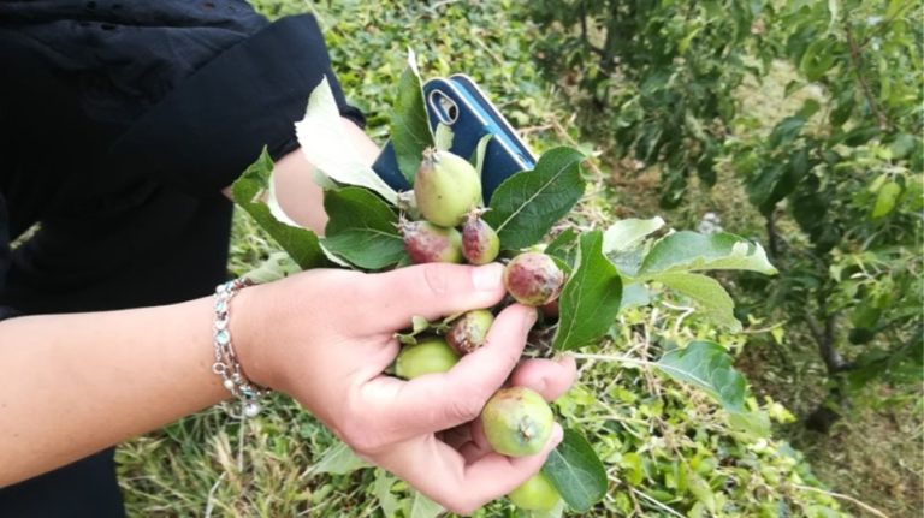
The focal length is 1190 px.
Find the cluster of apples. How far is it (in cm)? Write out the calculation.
Pixel: (471, 329)
Endpoints: (434, 149), (535, 510)
Apparent size = √((535 - 434)² + (510 - 149)²) = 375 px
Real size ≈ 18.7 cm
Depth = focal length · real size / apparent size = 1190 · 18.7 / 375 = 59.3 cm
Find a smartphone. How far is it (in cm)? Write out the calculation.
Pixel: (467, 134)
Endpoints: (388, 143), (532, 153)
Apparent size = √((532 - 388)² + (153 - 143)²) = 144 px
Real size ≈ 7.9 cm
Depth = focal length · real size / apparent size = 1190 · 7.9 / 144 = 65.3 cm
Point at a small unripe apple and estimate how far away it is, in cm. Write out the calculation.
Pixel: (446, 188)
Endpoints: (439, 150), (452, 226)
Apparent size = √((452 - 439)² + (226 - 150)²) = 77 px
Real size ≈ 3.8 cm
Depth = focal length · real size / apparent size = 1190 · 3.8 / 77 = 58.7 cm
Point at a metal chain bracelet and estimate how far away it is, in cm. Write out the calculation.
Pixel: (227, 351)
Endpoints: (220, 284), (246, 416)
Apparent size = √((246 - 220)² + (416 - 284)²) = 135 px
Real size ≈ 7.2 cm
Depth = focal length · real size / apparent size = 1190 · 7.2 / 135 = 63.5 cm
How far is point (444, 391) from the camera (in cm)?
57.4
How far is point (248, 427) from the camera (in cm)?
93.2
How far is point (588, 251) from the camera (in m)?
0.570
